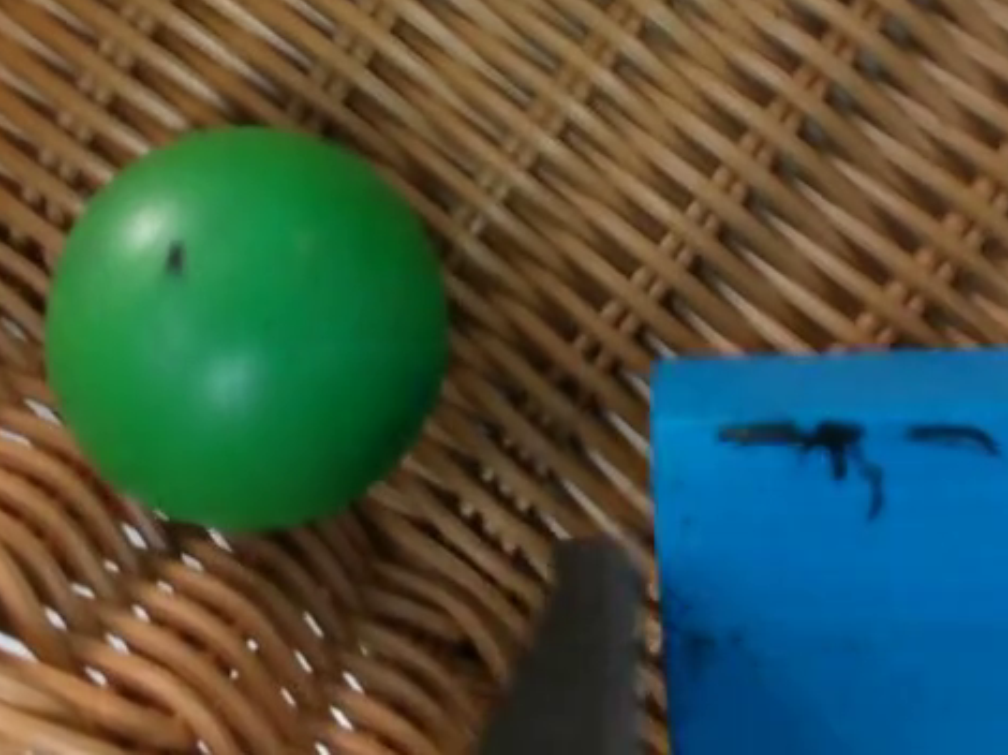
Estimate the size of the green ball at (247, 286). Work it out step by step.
Real size: about 4.4 cm
Endpoints: (247, 127), (247, 528)
Apparent size = 528 - 127 = 401 px
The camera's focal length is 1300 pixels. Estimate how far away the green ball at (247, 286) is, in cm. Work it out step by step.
Distance = focal length * real size / apparent size = 1300 * 4.4 / 401 = 14.3 cm
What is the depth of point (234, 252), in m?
0.14
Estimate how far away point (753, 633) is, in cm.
11.3
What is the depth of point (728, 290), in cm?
16.9
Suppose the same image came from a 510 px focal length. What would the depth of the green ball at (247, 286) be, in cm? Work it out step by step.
Distance = focal length * real size / apparent size = 510 * 4.4 / 401 = 5.6 cm
